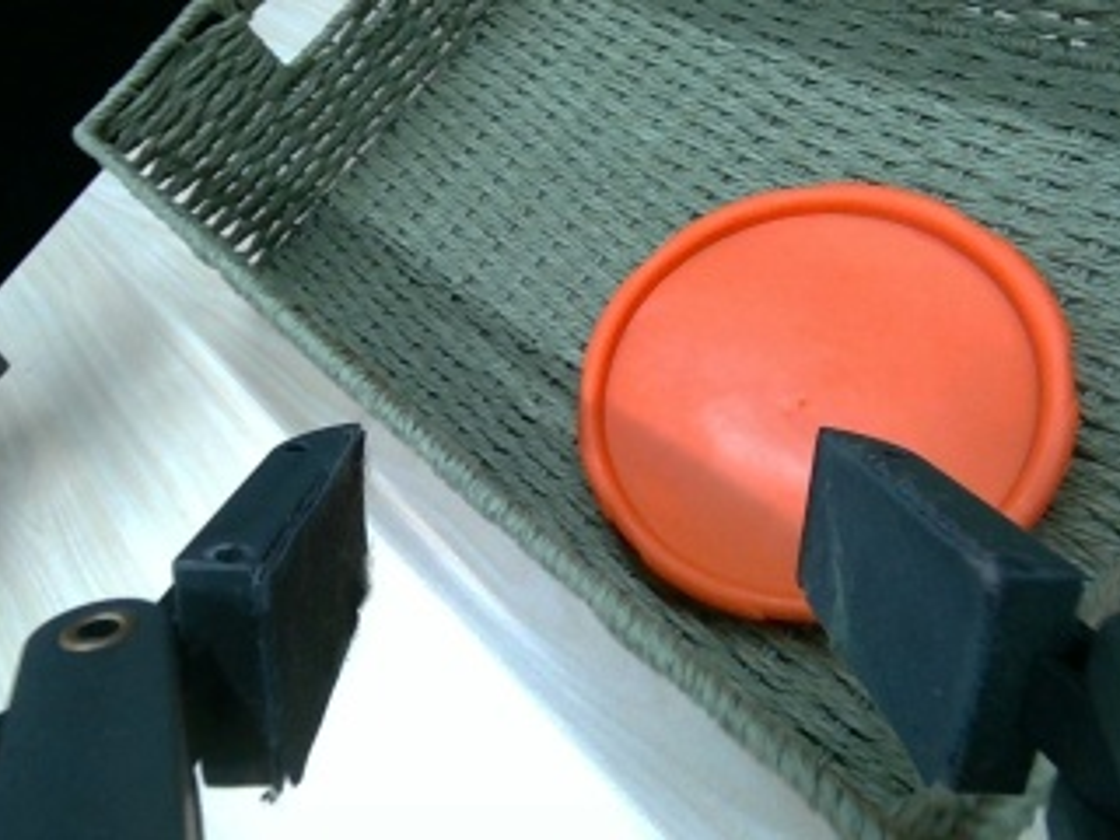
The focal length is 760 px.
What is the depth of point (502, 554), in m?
0.29
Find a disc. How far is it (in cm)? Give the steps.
Pixel: (831, 393)
Edge pixels: (592, 488), (1049, 293)
Size in the image = sqrt((1049 - 592)^2 + (488 - 293)^2) = 497 px
Real size ≈ 15.1 cm
Depth = focal length * real size / size in the image = 760 * 15.1 / 497 = 23.1 cm
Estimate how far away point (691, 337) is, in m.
0.27
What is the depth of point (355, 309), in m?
0.37
